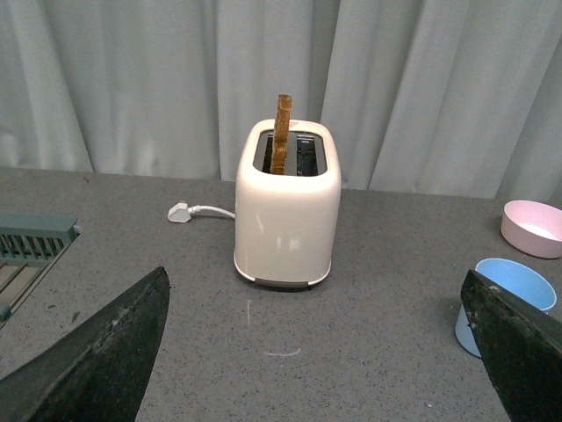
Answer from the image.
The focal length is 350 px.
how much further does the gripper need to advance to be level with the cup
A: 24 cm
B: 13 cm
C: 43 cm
A
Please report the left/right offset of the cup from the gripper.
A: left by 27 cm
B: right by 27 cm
B
